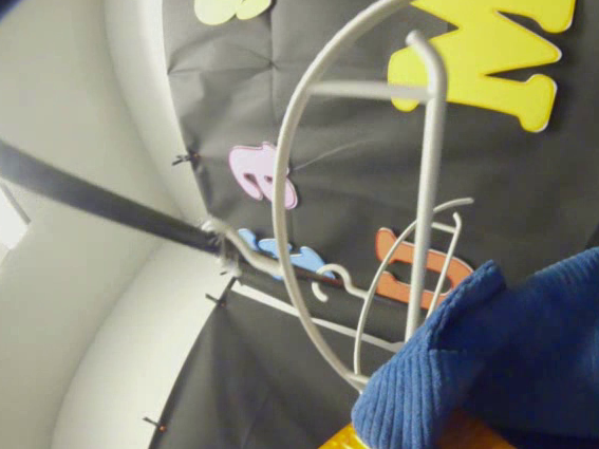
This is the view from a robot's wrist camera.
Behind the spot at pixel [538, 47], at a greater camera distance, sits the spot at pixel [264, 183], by 61.6 cm.
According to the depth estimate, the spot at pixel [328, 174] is 77.9 cm from the camera.
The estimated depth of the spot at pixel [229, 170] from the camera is 103.8 cm.
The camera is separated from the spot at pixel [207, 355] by 135.1 cm.
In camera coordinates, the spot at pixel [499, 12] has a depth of 36.0 cm.
